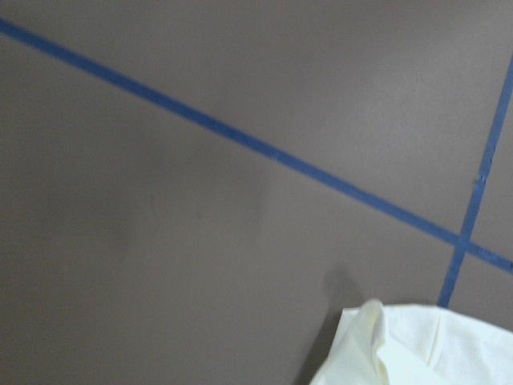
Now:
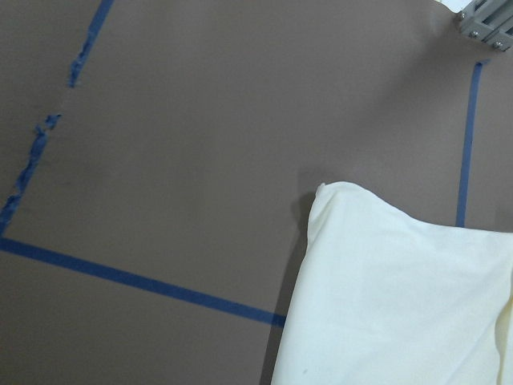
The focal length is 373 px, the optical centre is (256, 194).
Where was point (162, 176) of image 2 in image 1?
out of view
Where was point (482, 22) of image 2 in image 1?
out of view
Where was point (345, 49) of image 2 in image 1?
out of view
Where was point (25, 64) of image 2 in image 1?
out of view
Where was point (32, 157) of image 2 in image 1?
out of view
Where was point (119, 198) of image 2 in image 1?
out of view
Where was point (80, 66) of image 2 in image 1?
out of view
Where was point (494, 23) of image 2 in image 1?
out of view
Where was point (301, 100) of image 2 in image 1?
out of view
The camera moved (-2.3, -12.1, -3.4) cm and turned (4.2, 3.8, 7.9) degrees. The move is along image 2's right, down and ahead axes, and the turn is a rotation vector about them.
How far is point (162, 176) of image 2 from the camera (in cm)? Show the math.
Same point in image 1: out of view, so can't triangulate
Depth: about 32.5 cm
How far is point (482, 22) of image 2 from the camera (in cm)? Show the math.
Same point in image 1: out of view, so can't triangulate
Depth: about 42.2 cm
